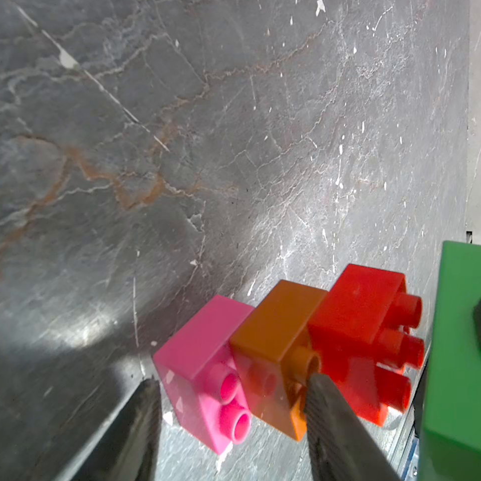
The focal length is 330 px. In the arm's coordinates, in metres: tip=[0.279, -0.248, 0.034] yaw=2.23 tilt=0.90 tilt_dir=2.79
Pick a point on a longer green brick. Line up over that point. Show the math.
Longer green brick: pixel (480, 455)
Spot straight below the gripper: (230, 398)
Offset right in the picture ≈ 0.008 m
Offset up in the picture ≈ 0.009 m, ignoring height (the point only appears below the landing spot because of the viewpoint)
Picture right, in the arm's axes = (cos(yaw), sin(yaw)) = (cos(2.23), sin(2.23)) = (-0.612, 0.790)
Picture up, in the arm's axes = (-sin(yaw), cos(yaw)) = (-0.790, -0.612)
Move = offset right · picture right + offset up · picture up = 0.008 · (-0.612, 0.790) + 0.009 · (-0.790, -0.612) = (-0.012, 0.001) m
Goal = tip + move = (0.279, -0.248) + (-0.012, 0.001) = (0.267, -0.247) m
Length of the move = √((-0.012)² + 0.001²) = 0.012 m
Lined up before moving (within 0.02 m)? 0.012 < 0.02, so yes
